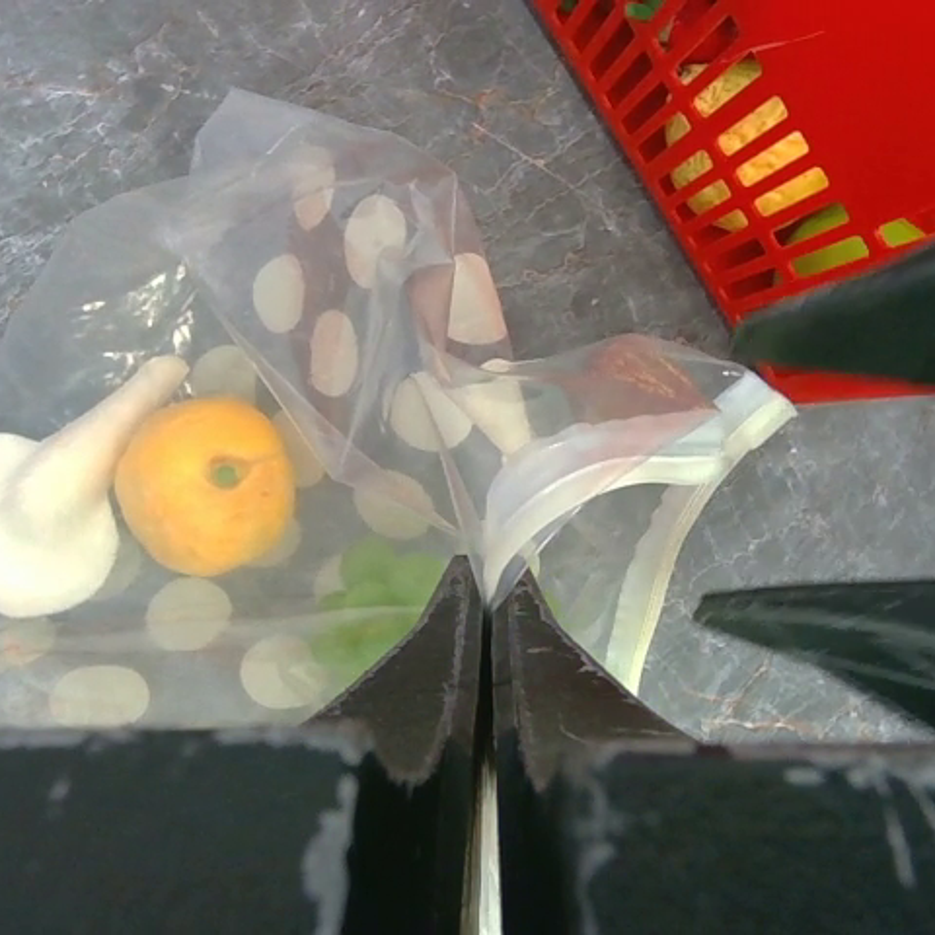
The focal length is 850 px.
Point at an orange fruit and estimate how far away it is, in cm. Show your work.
Position in the image: (203, 476)
Edges: (178, 403), (232, 568)
Apparent size = √((232 − 178)² + (568 − 403)²) = 174 px
Actual size ≈ 6.0 cm
Distance from the camera = focal length × actual size ÷ apparent size = 850 × 6.0 ÷ 174 = 29.3 cm
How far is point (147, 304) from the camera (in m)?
0.321
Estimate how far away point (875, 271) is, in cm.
18.9
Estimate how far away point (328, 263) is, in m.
0.340
